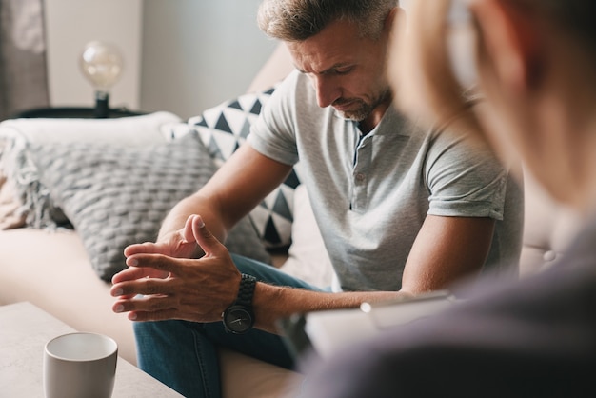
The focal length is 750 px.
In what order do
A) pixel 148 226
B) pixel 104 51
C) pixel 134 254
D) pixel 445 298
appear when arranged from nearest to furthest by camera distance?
pixel 445 298 → pixel 134 254 → pixel 148 226 → pixel 104 51

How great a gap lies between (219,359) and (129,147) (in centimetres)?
89

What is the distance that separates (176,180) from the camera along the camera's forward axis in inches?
76.0

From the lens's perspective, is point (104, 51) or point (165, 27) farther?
point (165, 27)

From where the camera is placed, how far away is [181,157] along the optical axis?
203cm

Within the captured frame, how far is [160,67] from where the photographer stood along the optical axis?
11.0 feet

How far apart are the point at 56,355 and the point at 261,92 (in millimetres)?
1310

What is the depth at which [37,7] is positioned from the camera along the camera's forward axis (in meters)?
2.98

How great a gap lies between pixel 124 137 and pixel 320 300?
1.10 m

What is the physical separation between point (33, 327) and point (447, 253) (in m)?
0.72

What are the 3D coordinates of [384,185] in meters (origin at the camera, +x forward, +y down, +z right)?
(1.39, -0.03, 0.16)

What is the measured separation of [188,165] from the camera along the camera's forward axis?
6.57 feet

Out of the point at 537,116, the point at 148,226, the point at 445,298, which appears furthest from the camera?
the point at 148,226

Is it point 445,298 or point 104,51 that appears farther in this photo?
point 104,51

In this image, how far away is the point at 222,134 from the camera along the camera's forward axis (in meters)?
2.13

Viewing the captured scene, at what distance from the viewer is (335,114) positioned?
1.51 metres

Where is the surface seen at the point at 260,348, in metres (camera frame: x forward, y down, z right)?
(1.41, 0.28, -0.07)

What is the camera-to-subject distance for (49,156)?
195 cm

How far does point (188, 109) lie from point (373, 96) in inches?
77.8

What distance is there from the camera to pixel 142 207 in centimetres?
182

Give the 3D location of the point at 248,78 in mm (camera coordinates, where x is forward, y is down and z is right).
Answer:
(2938, -474, -193)

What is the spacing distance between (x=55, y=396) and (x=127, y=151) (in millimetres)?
1110

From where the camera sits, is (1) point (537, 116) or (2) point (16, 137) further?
(2) point (16, 137)
